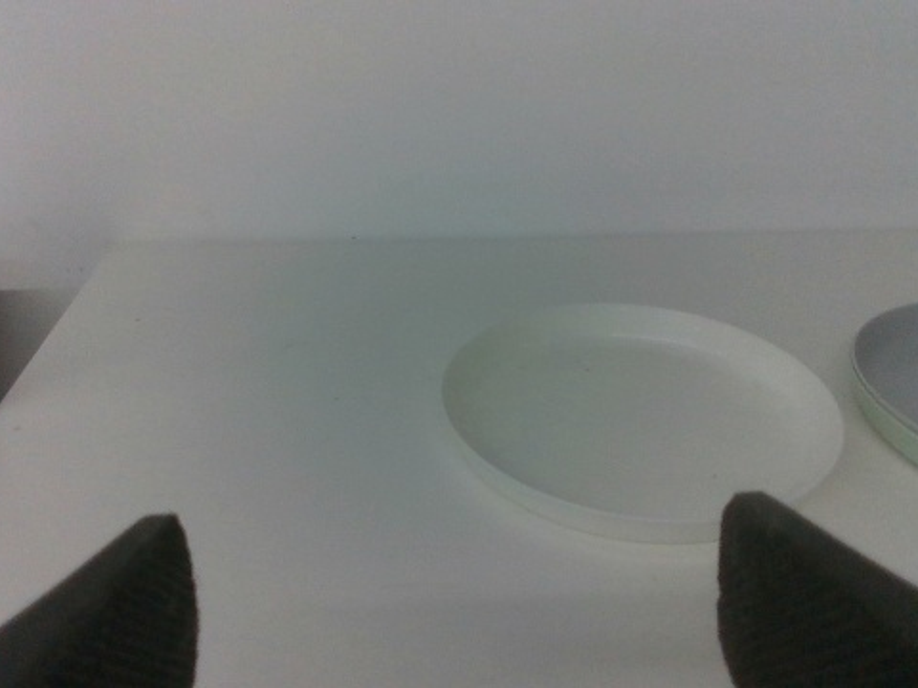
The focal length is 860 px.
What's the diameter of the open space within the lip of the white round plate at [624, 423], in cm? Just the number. 17
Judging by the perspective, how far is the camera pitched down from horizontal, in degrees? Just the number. 29
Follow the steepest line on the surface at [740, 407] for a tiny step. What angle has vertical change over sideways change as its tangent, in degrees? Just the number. 2
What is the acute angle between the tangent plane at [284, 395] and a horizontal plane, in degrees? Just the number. 0
